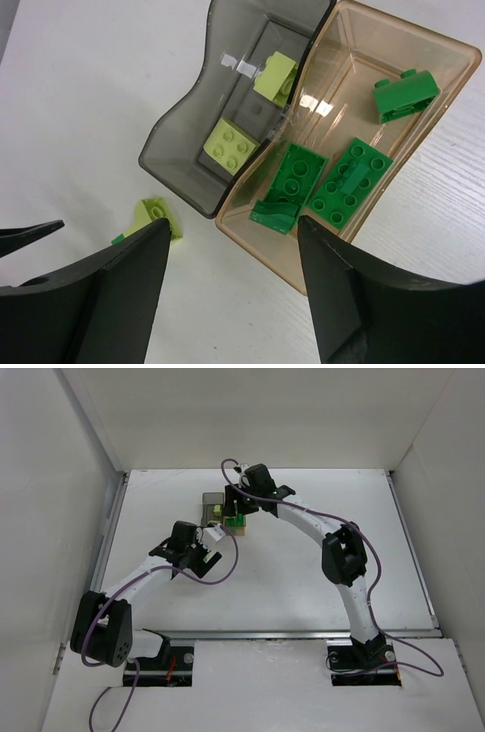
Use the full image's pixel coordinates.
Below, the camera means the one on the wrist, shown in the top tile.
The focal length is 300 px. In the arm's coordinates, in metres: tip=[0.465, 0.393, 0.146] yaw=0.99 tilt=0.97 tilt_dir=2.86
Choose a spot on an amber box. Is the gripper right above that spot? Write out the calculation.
Amber box: at (348, 83)
Going straight down, the gripper lands at: (280, 212)
Offset right in the picture ≈ 0.049 m
Offset up in the picture ≈ 0.097 m
Picture right, in the arm's axes = (cos(yaw), sin(yaw)) = (cos(0.99), sin(0.99)) = (0.549, 0.836)
Picture up, in the arm's axes = (-sin(yaw), cos(yaw)) = (-0.836, 0.549)
Move = offset right · picture right + offset up · picture up = 0.049 · (0.549, 0.836) + 0.097 · (-0.836, 0.549) = (-0.054, 0.094) m
New position = tip + move = (0.465, 0.393) + (-0.054, 0.094) = (0.411, 0.487) m
Length of the move = √((-0.054)² + 0.094²) = 0.108 m
Lined up (within 0.02 m)? 0.108 ≥ 0.02, so no
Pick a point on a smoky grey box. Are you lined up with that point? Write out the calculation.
Smoky grey box: at (170, 155)
Going straight down, the gripper lands at: (280, 212)
Offset right in the picture ≈ -0.094 m
Offset up in the picture ≈ 0.048 m
Picture right, in the arm's axes = (cos(yaw), sin(yaw)) = (cos(0.99), sin(0.99)) = (0.549, 0.836)
Picture up, in the arm's axes = (-sin(yaw), cos(yaw)) = (-0.836, 0.549)
Move = offset right · picture right + offset up · picture up = -0.094 · (0.549, 0.836) + 0.048 · (-0.836, 0.549) = (-0.092, -0.052) m
New position = tip + move = (0.465, 0.393) + (-0.092, -0.052) = (0.373, 0.341) m
Length of the move = √((-0.092)² + (-0.052)²) = 0.106 m
Lined up (within 0.02 m)? 0.106 ≥ 0.02, so no
